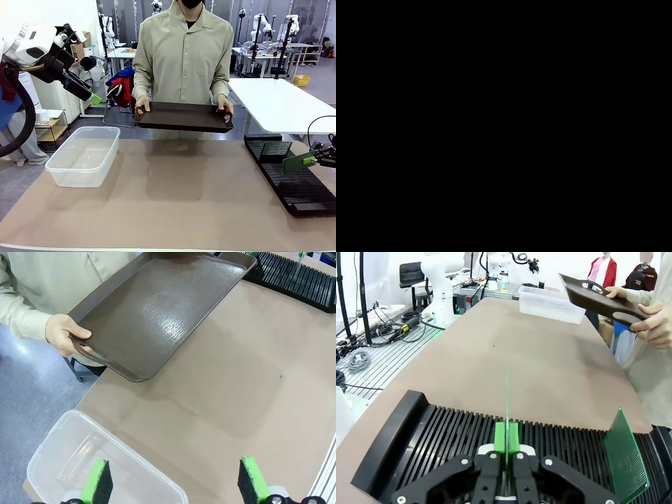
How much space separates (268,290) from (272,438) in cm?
46.2

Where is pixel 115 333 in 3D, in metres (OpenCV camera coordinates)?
(-0.110, -0.093, 0.494)

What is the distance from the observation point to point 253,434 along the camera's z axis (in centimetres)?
50.4

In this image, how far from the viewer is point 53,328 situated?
454 mm

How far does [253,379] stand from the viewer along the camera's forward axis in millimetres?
564

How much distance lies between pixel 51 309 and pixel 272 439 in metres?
0.645

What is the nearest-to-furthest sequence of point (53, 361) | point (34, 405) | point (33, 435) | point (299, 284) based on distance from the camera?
point (299, 284) → point (33, 435) → point (34, 405) → point (53, 361)

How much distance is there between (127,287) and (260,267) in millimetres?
460

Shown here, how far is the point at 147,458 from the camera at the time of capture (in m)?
0.523

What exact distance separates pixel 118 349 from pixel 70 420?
18.9 centimetres

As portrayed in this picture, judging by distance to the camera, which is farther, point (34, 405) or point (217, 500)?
point (34, 405)

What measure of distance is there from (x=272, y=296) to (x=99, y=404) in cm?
59.6

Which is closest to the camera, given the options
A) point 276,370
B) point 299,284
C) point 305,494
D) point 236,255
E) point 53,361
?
point 305,494

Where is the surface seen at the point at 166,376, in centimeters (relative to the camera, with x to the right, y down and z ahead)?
(-0.4, -0.4, 61.1)

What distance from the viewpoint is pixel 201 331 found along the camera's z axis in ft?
2.159

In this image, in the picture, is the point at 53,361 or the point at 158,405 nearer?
the point at 158,405

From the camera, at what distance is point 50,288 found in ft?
1.774

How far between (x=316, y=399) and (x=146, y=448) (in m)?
0.424

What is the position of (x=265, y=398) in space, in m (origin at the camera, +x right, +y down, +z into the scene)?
(0.229, 0.046, 0.537)

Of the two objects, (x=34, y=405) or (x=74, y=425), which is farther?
(x=34, y=405)

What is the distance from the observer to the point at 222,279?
507mm

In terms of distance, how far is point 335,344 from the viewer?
564 mm

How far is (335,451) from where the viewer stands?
0.556m
